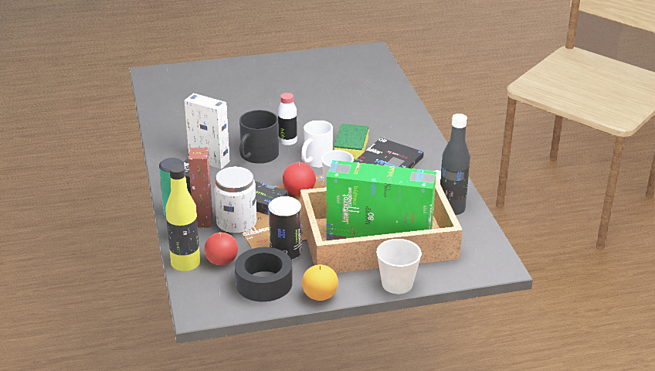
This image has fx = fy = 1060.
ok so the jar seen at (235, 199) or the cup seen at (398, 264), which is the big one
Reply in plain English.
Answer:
By real-world size, the winner out of the jar seen at (235, 199) and the cup seen at (398, 264) is the jar.
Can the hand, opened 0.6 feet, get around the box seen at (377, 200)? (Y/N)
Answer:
Y
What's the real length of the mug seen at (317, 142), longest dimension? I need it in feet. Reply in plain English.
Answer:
The span of the mug seen at (317, 142) along its longest direction is 0.4 feet.
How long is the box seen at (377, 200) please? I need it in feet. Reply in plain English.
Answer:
The real-world length of the box seen at (377, 200) comes to approximately 0.7 feet.
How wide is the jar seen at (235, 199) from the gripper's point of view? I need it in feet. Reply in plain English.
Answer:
The width of the jar seen at (235, 199) is 0.3 feet.
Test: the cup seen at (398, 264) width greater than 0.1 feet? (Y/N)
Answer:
Y
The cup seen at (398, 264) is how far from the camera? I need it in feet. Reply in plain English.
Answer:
The cup seen at (398, 264) sits 7.0 feet from the camera.
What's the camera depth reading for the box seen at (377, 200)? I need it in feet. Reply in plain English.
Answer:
In camera coordinates, the box seen at (377, 200) has a depth of 7.1 feet.
